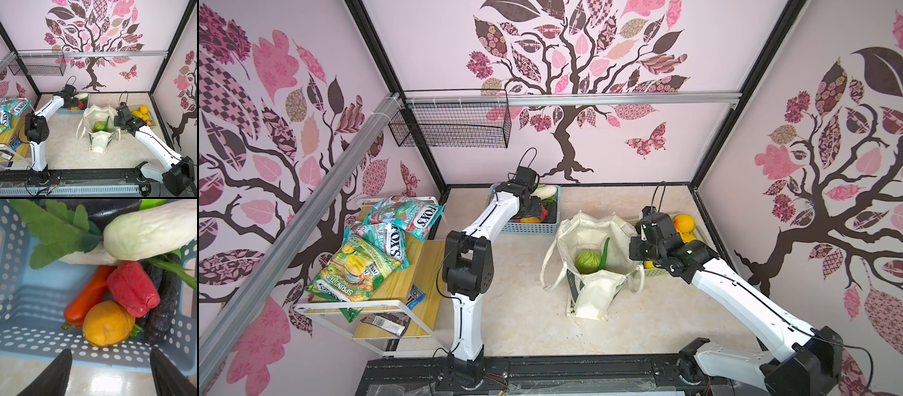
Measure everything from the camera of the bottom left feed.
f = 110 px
Relative distance to fingertips: is the red pepper at pixel x=133, y=289 or the blue basket at pixel x=121, y=362 closer? Reply in plain English.
The blue basket.
What is the distance that the fingertips are from the yellow-orange fruit at pixel x=108, y=323? No need to be exact. Reply in plain English.
It measures 47 mm.
